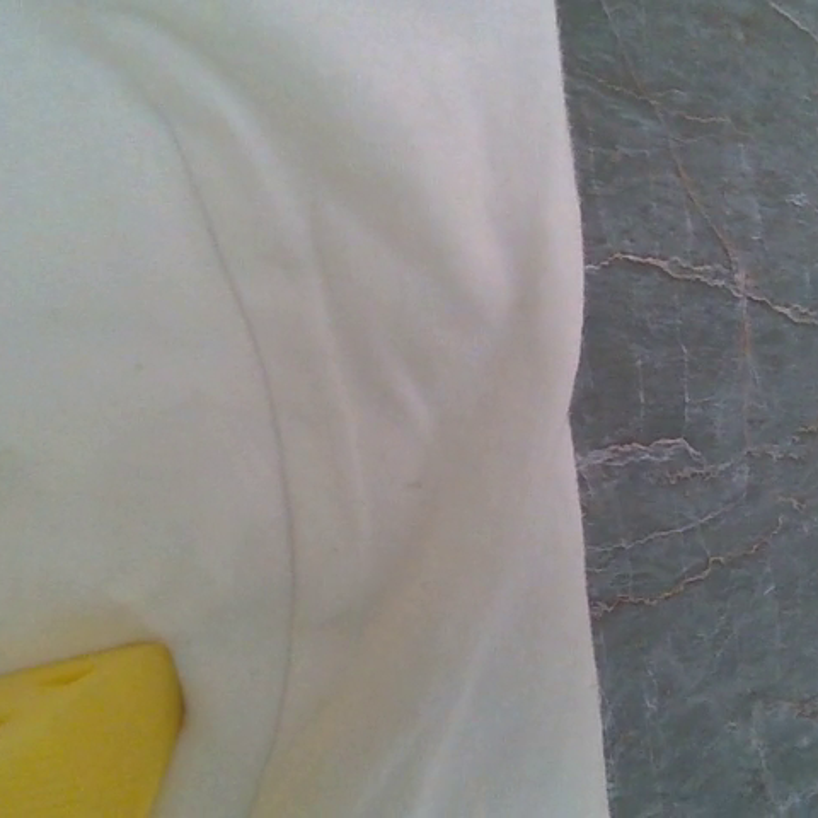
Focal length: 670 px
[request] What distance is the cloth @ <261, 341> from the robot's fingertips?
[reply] about 59 millimeters
